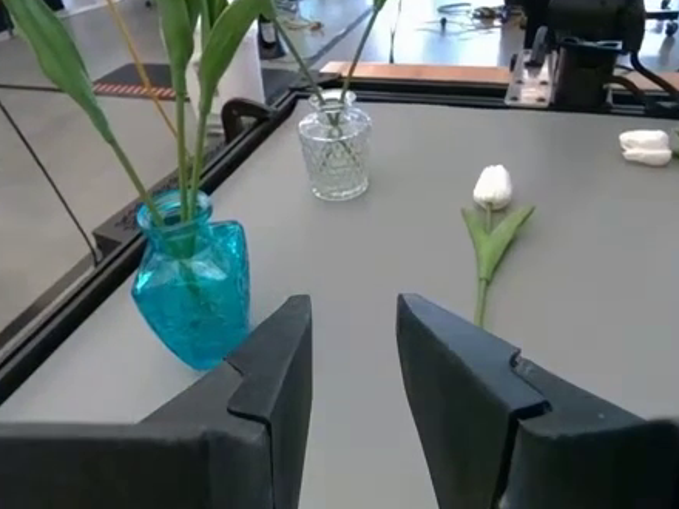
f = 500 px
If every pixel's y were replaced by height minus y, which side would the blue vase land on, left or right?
left
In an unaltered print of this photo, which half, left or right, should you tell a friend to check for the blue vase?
left
